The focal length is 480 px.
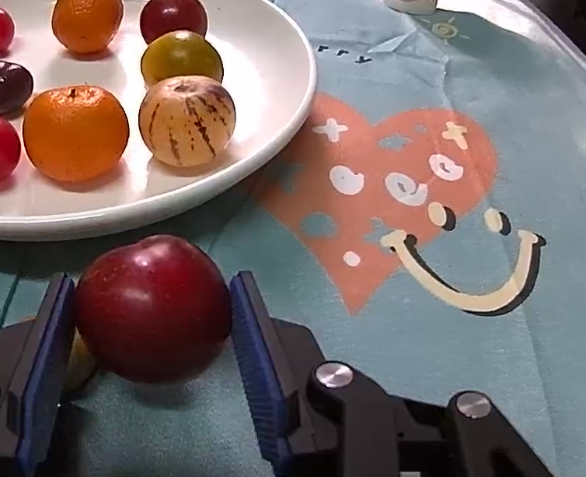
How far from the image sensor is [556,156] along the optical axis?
247mm

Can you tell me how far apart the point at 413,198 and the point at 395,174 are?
0.054ft

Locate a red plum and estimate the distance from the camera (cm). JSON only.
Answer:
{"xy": [152, 306], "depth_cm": 10.7}

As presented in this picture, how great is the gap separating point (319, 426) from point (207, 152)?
13.6 cm

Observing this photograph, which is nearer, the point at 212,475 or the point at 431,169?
the point at 212,475

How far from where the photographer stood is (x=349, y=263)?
0.626 ft

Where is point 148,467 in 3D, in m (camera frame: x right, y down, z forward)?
(-0.038, 0.070, 0.128)

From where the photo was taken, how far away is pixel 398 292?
0.18m

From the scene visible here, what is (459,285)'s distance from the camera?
0.19 meters

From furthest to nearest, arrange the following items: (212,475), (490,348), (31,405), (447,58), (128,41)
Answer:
(447,58), (128,41), (490,348), (212,475), (31,405)

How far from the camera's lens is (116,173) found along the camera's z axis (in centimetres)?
19.4

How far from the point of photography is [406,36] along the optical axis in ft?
1.06

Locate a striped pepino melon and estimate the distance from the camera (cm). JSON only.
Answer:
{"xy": [187, 120], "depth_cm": 17.9}

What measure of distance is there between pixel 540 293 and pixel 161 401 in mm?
157

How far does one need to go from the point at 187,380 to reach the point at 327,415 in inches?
2.03

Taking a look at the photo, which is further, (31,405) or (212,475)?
(212,475)

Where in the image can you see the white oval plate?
(271, 116)

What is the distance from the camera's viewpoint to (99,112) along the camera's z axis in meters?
0.17

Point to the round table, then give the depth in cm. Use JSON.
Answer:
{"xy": [512, 61], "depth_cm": 31.0}

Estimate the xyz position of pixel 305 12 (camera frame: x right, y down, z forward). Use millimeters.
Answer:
(16, -167, 334)

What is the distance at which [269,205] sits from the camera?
0.671 feet
